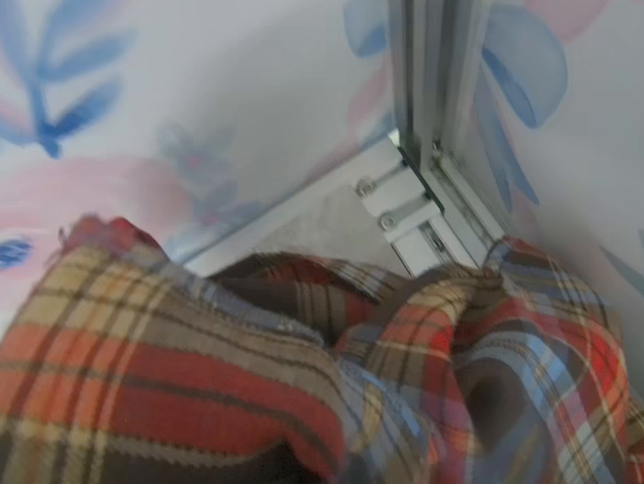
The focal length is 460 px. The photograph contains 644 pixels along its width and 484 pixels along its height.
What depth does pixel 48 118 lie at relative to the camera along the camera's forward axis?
0.200 m

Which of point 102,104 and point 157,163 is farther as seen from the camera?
point 157,163

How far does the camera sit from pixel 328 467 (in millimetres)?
85

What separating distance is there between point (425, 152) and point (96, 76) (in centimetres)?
21.6

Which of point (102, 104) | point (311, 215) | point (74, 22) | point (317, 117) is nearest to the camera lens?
point (74, 22)

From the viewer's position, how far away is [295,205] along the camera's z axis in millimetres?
330

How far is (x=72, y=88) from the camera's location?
19.4 centimetres

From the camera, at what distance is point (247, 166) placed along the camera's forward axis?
293 mm

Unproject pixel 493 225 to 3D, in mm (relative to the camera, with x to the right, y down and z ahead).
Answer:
(124, -12, 331)

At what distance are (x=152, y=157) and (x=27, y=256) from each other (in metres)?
0.088

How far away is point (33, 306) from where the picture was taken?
7.9 centimetres

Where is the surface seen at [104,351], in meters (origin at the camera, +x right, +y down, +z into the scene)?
(-0.034, 0.016, 0.075)

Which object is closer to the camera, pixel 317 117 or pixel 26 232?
pixel 26 232

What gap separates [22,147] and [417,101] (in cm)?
21.1

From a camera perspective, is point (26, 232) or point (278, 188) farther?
point (278, 188)

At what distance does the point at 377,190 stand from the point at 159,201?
0.147 m

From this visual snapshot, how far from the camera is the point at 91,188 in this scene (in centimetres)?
24.4

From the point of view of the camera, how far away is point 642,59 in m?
0.151

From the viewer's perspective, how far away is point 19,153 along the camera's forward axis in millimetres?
207

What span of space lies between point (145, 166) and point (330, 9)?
12.4cm

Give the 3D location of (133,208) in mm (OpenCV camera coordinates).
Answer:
(-109, -19, 271)

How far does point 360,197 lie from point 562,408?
17.9 centimetres

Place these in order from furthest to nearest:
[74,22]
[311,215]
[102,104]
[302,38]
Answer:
1. [311,215]
2. [302,38]
3. [102,104]
4. [74,22]
